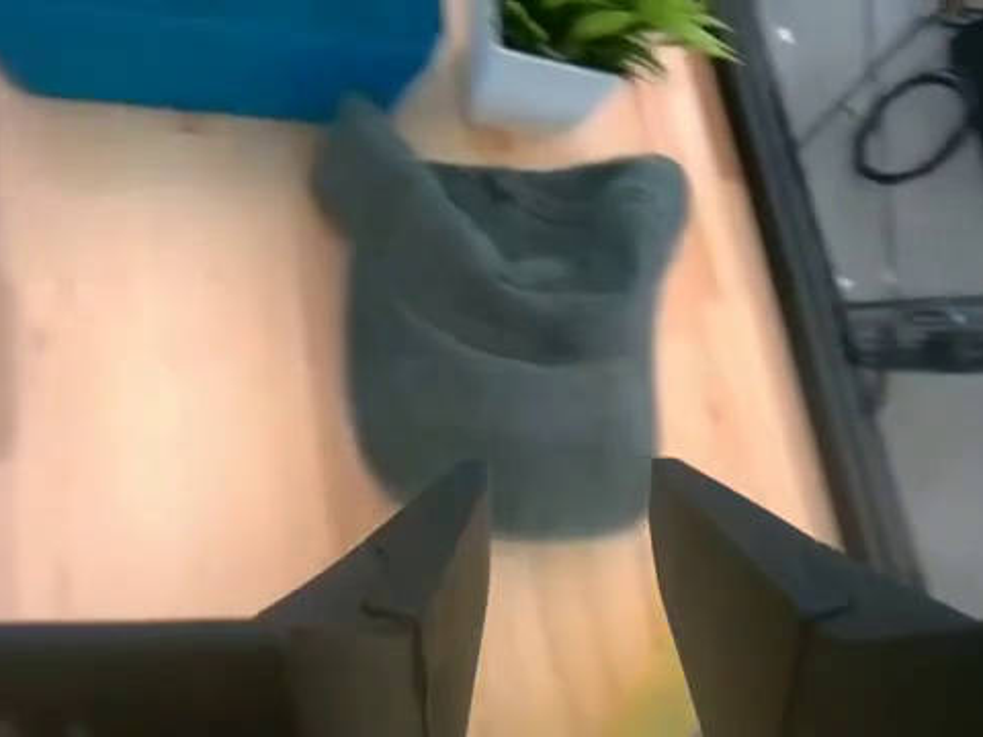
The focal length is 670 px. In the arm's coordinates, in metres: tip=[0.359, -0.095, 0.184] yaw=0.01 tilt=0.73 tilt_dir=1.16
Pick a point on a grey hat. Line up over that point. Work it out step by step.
Grey hat: pixel (527, 408)
Where the gripper would land: (388, 537)
Error right in the image ≈ 0.048 m
Error up in the image ≈ 0.051 m
Image right, in the arm's axes = (cos(yaw), sin(yaw)) = (cos(0.01), sin(0.01)) = (1.000, 0.010)
Image up, in the arm's axes = (-sin(yaw), cos(yaw)) = (-0.010, 1.000)
Move = error right × image right + error up × image up = 0.048 × (1.000, 0.010) + 0.051 × (-0.010, 1.000) = (0.047, 0.051) m
Target = tip + move = (0.359, -0.095) + (0.047, 0.051) = (0.406, -0.044) m
Length of the move = √(0.047² + 0.051²) = 0.069 m
Already lined up (within 0.02 m)? 0.069 ≥ 0.02, so no
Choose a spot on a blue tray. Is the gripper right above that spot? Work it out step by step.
Blue tray: pixel (244, 58)
Where the gripper would land: (388, 537)
Error right in the image ≈ -0.076 m
Error up in the image ≈ 0.179 m
Image right, in the arm's axes = (cos(yaw), sin(yaw)) = (cos(0.01), sin(0.01)) = (1.000, 0.010)
Image up, in the arm's axes = (-sin(yaw), cos(yaw)) = (-0.010, 1.000)
Move = error right × image right + error up × image up = -0.076 × (1.000, 0.010) + 0.179 × (-0.010, 1.000) = (-0.078, 0.178) m
Target = tip + move = (0.359, -0.095) + (-0.078, 0.178) = (0.281, 0.083) m
Length of the move = √((-0.078)² + 0.178²) = 0.194 m
Lined up (within 0.02 m)? 0.194 ≥ 0.02, so no
